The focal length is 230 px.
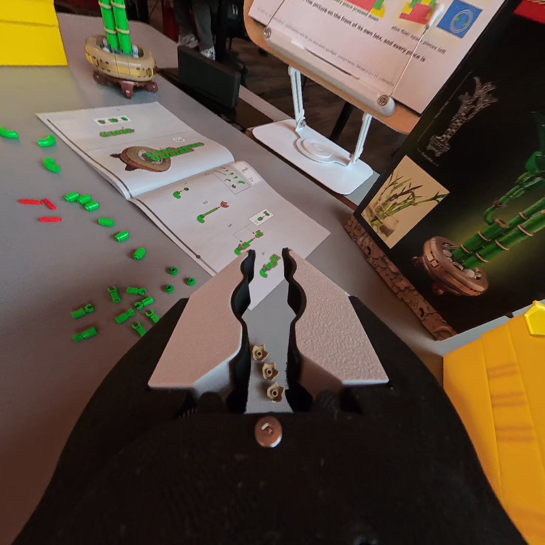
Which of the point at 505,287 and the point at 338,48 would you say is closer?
the point at 505,287

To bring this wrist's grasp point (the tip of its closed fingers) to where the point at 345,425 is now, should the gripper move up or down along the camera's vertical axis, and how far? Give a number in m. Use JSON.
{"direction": "down", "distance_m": 0.047}

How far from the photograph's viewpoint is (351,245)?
0.326 m

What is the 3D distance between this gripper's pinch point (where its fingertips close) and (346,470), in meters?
0.121

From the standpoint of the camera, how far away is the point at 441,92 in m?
0.212

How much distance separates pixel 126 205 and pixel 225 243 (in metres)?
0.118

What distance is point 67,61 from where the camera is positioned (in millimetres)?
387

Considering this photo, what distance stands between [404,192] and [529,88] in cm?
10.8

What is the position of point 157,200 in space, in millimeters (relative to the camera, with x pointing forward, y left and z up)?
(268, 135, 84)

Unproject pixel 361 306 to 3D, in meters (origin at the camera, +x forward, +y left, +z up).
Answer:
(0.091, -0.035, -0.013)

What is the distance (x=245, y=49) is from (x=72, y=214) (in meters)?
4.404

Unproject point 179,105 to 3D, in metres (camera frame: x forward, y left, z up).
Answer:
(0.422, 0.172, 0.308)

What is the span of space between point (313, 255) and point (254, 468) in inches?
10.38

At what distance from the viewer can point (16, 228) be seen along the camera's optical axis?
0.209 meters

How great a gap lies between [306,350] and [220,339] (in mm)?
29

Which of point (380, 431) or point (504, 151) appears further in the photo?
point (504, 151)

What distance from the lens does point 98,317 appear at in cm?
18.6

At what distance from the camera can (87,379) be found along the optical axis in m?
0.162

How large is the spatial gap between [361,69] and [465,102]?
0.487 ft

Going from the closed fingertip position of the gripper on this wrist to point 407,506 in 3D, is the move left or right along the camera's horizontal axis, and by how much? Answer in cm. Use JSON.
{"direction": "right", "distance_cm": 2.5}

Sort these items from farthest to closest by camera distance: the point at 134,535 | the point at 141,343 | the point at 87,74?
the point at 87,74 > the point at 141,343 > the point at 134,535

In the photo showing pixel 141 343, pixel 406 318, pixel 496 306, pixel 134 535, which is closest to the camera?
pixel 134 535

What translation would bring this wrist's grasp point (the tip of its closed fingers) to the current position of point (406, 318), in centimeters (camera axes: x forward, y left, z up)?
(12.2, -16.2, -6.9)

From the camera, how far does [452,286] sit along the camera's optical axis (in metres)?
0.239

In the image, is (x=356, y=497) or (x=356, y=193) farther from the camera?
(x=356, y=193)

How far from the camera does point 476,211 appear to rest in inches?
8.20

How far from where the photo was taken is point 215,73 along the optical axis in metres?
0.434
